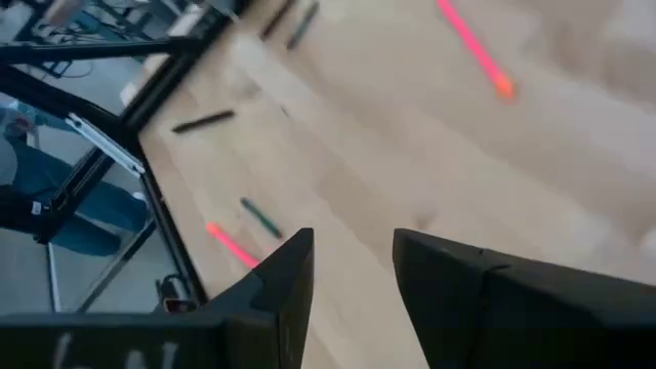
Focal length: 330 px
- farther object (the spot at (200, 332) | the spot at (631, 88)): The spot at (631, 88).
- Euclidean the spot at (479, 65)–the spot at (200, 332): 36.6 cm.
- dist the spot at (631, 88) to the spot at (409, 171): 18.6 cm.
